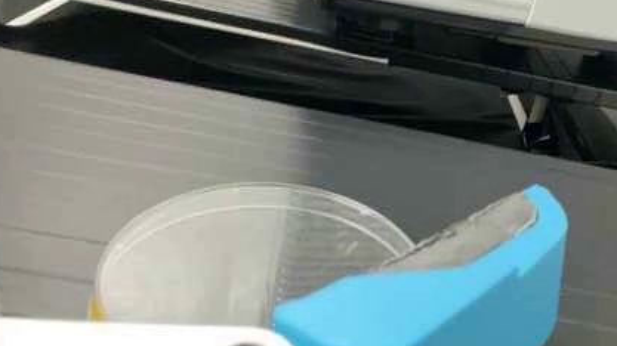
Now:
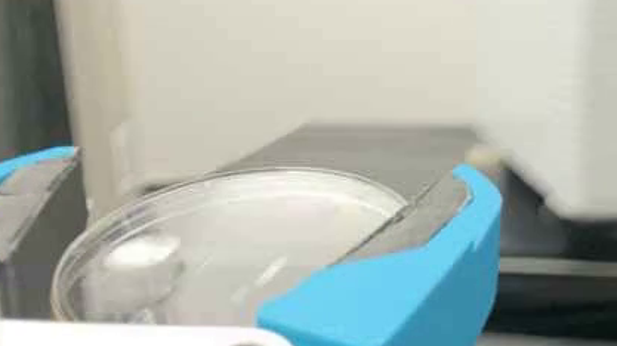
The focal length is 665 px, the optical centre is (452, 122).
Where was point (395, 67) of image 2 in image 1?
out of view
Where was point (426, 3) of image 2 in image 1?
out of view
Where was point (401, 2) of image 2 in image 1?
out of view
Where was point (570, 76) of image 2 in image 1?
out of view
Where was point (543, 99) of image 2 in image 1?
out of view
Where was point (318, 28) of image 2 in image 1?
out of view
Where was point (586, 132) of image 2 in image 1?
out of view
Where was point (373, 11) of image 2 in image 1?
out of view
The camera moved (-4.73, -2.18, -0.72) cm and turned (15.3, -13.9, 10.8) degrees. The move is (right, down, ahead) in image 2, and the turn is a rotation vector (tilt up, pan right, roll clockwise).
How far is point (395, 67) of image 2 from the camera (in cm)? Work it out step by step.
Match in image 1: out of view, so can't triangulate
Estimated depth ~ 111.6 cm
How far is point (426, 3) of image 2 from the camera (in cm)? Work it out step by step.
Match in image 1: out of view, so can't triangulate
Estimated depth ~ 109.3 cm
